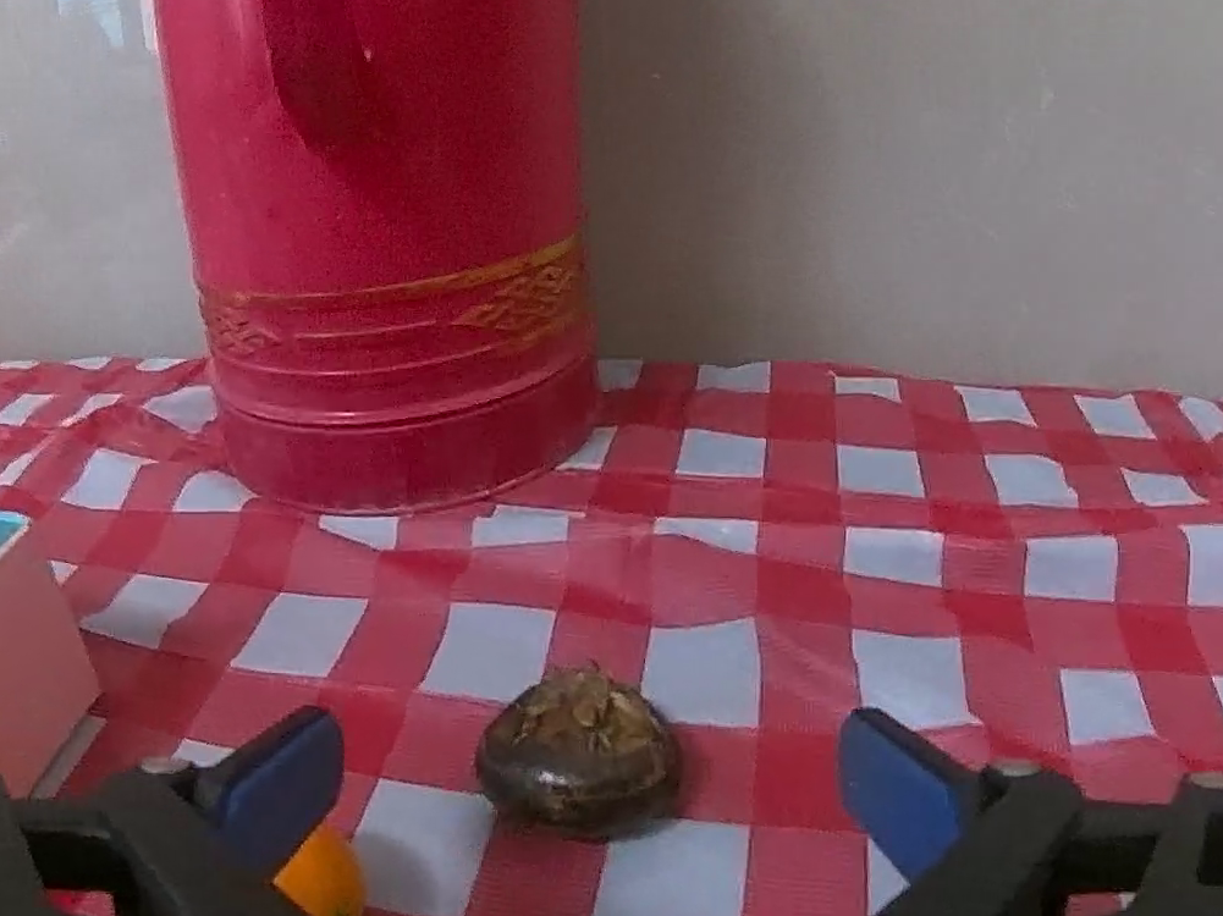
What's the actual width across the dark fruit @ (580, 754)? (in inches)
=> About 1.5 in
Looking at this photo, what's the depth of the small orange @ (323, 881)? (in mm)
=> About 152 mm
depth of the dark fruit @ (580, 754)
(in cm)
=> About 17.9 cm
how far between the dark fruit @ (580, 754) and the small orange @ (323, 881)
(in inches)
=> About 2.3 in
